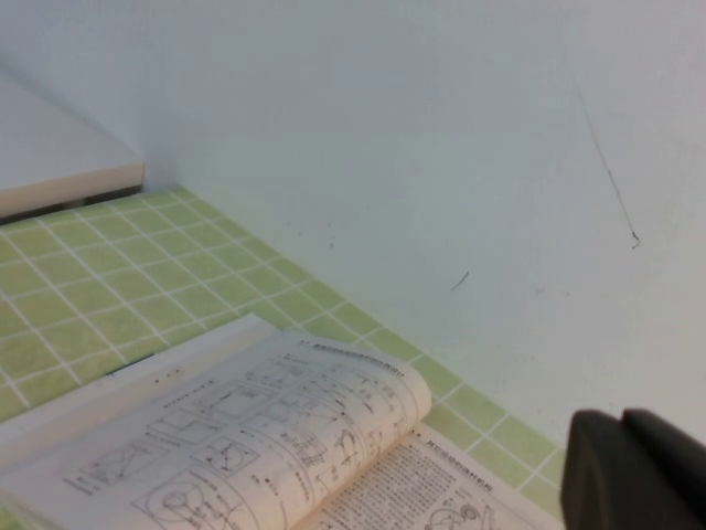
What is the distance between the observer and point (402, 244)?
0.588m

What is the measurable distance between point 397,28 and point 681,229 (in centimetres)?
25.5

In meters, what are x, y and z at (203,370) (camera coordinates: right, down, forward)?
(-0.113, 0.070, 0.518)

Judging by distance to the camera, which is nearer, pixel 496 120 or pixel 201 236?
pixel 496 120

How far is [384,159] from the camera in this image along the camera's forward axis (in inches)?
22.44

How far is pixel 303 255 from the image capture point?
2.223ft

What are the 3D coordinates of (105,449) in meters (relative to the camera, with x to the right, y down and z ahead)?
(-0.156, 0.108, 0.430)

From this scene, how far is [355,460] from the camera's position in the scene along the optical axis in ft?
1.484

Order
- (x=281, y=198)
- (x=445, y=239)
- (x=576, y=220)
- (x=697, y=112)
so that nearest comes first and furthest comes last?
(x=697, y=112), (x=576, y=220), (x=445, y=239), (x=281, y=198)

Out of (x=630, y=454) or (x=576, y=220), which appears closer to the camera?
(x=630, y=454)

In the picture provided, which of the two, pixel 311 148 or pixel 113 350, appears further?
pixel 311 148

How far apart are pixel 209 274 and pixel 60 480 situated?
0.267 metres

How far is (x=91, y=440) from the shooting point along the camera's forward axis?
436 mm

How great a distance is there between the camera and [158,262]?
0.634m

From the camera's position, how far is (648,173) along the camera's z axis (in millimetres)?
440

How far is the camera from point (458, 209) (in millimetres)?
537

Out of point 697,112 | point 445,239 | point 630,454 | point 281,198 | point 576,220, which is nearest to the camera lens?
point 630,454

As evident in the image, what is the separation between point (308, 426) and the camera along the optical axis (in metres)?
0.464

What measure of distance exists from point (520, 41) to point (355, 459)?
307 millimetres

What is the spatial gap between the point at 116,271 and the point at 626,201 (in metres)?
0.428

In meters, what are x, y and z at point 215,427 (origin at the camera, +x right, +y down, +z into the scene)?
(-0.092, 0.101, 0.459)

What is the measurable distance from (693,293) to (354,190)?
0.286 metres

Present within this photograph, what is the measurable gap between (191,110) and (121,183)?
15.1cm
